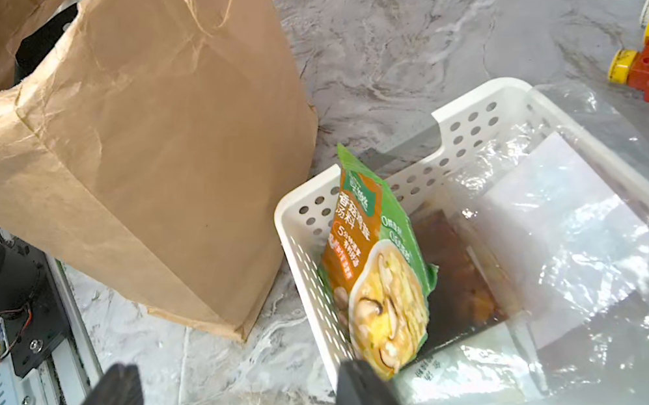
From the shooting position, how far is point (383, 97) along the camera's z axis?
0.486 m

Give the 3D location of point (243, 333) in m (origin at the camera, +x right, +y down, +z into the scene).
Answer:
(-0.075, 0.105, 0.397)

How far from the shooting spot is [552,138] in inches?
12.52

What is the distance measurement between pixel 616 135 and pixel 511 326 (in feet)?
0.405

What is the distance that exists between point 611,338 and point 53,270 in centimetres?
54.2

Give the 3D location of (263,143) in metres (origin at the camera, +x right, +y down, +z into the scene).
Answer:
(-0.049, -0.043, 0.335)

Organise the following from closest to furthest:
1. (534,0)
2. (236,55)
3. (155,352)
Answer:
1. (236,55)
2. (155,352)
3. (534,0)

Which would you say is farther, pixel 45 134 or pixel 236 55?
pixel 236 55

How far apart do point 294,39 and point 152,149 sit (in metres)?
0.384

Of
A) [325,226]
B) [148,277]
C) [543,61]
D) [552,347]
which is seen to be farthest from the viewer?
[543,61]

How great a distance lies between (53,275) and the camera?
50.8 centimetres

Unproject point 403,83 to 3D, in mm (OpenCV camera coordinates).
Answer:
(82, -123, 487)

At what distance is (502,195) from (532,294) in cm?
6.3

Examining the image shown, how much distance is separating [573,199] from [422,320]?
0.118m

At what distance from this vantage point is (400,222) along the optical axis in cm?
27.2

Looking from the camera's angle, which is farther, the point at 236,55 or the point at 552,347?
the point at 552,347

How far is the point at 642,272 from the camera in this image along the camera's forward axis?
0.272 meters

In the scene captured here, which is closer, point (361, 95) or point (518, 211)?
point (518, 211)

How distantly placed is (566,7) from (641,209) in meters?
0.276

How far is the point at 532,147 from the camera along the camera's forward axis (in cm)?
32.8

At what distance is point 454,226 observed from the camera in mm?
344

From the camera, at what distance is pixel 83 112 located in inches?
8.33

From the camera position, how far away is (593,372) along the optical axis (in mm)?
287
